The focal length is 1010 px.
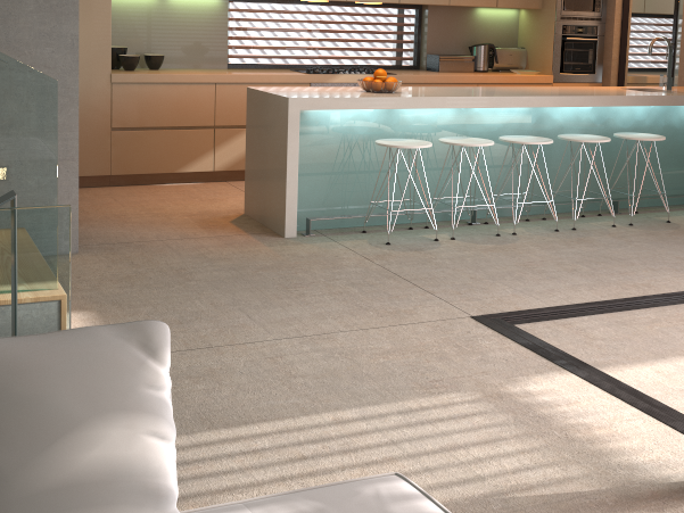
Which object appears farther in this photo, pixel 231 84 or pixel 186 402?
pixel 231 84

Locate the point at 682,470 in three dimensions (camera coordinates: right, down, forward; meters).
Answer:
(1.12, 0.70, 3.39)

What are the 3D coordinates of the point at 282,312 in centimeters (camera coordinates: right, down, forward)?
(-28, 26, 495)

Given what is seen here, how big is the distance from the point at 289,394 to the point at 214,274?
5.76 feet

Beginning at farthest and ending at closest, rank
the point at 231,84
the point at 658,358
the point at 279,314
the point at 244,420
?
1. the point at 231,84
2. the point at 279,314
3. the point at 658,358
4. the point at 244,420

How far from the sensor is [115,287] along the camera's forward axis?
17.3 feet

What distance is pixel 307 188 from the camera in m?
6.63

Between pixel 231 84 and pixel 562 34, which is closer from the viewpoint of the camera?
pixel 231 84

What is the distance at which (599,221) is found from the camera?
729 centimetres

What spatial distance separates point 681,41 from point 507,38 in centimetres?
182

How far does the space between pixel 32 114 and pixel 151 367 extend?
9.11ft

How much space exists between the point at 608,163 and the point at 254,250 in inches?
120

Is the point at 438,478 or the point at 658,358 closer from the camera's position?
the point at 438,478

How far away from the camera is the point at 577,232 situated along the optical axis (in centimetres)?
689

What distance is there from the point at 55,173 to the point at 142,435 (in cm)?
284

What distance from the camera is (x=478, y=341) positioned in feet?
15.1

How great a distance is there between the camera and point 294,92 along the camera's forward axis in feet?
21.7

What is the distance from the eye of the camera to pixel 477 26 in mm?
9713

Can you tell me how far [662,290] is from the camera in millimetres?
5518

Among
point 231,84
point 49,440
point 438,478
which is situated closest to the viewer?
point 49,440

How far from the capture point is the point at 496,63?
9617 millimetres

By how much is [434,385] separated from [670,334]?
56.4 inches

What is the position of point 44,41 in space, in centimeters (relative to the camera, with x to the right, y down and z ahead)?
(-166, -120, 557)
